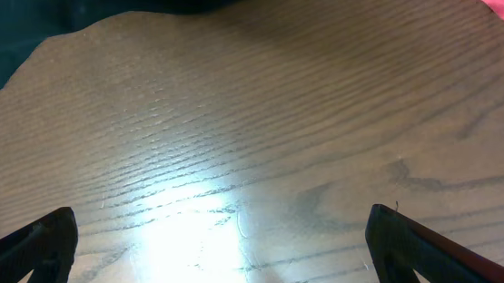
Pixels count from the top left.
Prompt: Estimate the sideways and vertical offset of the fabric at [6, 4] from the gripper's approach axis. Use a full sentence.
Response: To center the fabric at [6, 4] on the tool axis, the gripper moves 14.6 cm to the left and 6.2 cm up.

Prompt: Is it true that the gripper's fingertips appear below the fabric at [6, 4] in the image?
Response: Yes.

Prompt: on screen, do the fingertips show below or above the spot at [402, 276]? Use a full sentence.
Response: In the image, the fingertips are above the spot at [402, 276].

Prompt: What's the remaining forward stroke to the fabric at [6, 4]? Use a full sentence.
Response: The fingertips would draw even with the fabric at [6, 4] after a forward move of 14.2 cm.

